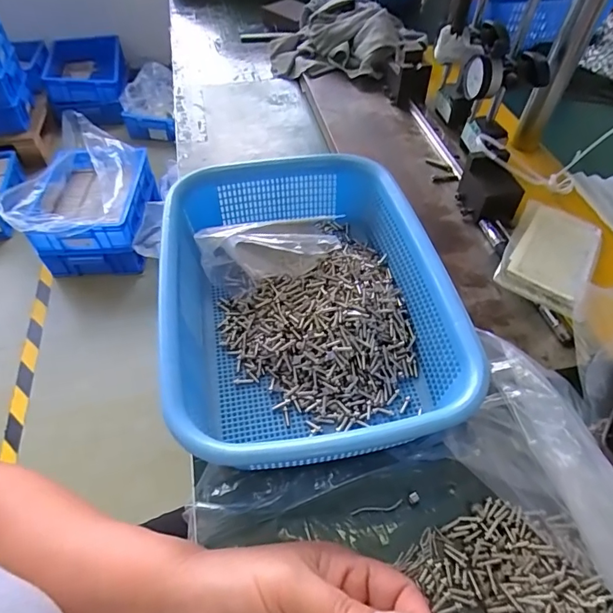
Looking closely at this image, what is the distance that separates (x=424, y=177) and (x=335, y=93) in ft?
0.71

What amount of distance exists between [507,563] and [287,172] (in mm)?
364

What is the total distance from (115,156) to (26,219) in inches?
14.91

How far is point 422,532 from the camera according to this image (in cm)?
29.1

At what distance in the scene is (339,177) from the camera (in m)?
0.45

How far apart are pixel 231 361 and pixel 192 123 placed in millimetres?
415

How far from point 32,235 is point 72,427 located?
0.63 metres

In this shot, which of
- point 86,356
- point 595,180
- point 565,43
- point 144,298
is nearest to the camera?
point 565,43

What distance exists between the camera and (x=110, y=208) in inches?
54.60

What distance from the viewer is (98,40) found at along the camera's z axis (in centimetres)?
219.2

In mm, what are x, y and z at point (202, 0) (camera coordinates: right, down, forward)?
(-219, -643, 946)

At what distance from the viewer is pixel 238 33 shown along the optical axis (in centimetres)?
81.6

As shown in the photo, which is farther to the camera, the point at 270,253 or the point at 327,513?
the point at 270,253

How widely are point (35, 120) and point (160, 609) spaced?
256.5cm

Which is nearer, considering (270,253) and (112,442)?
(270,253)

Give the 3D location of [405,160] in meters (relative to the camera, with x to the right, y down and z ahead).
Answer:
(0.116, -0.170, 0.528)

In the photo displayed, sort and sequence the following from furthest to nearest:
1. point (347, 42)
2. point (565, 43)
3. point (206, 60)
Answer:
point (206, 60)
point (347, 42)
point (565, 43)

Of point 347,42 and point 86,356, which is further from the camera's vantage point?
point 86,356

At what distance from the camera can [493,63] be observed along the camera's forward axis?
415 mm

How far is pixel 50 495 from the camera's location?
318 mm

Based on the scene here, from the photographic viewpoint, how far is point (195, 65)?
0.76m

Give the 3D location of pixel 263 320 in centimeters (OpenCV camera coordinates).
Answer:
(-3.6, 1.2, 38.1)

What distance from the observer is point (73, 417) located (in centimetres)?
118.3
